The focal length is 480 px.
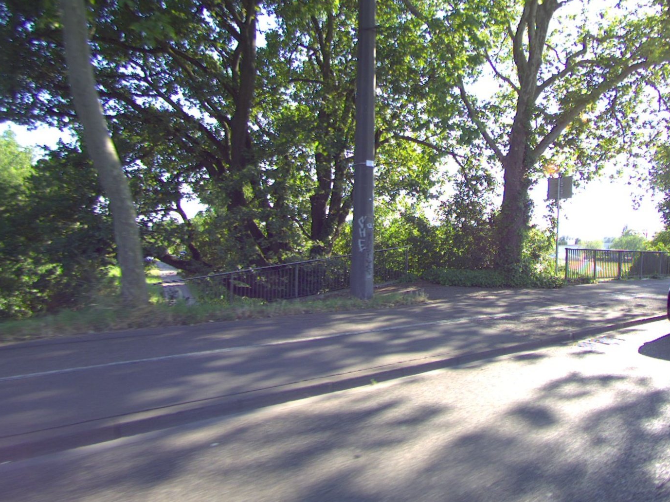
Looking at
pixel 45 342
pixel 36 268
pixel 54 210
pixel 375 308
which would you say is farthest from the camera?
pixel 36 268

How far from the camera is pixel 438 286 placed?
13347 millimetres

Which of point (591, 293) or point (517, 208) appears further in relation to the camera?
point (517, 208)

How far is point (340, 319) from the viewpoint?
312 inches

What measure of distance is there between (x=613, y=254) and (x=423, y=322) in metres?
13.9

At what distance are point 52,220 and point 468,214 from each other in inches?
560

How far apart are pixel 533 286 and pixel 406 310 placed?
656 cm

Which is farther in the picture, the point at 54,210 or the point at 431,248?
the point at 431,248

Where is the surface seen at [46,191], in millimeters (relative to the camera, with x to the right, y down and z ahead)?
(-8588, -1734, 15058)

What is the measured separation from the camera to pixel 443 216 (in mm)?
20031

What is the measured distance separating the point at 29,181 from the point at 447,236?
47.0 ft

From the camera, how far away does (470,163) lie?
18836mm

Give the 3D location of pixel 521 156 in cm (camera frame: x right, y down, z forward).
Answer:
(569, -277, 1430)

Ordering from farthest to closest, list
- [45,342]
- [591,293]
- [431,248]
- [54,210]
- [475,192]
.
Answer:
[475,192], [431,248], [54,210], [591,293], [45,342]

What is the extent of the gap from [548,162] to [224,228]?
1227 cm

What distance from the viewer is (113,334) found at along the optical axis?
6492 mm

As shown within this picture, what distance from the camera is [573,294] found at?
1241cm

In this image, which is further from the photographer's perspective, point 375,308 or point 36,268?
point 36,268

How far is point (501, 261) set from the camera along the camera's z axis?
15.0 m

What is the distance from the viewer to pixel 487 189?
20138mm

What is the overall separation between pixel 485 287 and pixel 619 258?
8.35 meters

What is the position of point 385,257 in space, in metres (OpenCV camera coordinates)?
(2.10, 0.24, 19.64)

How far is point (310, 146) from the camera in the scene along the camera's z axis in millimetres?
13198
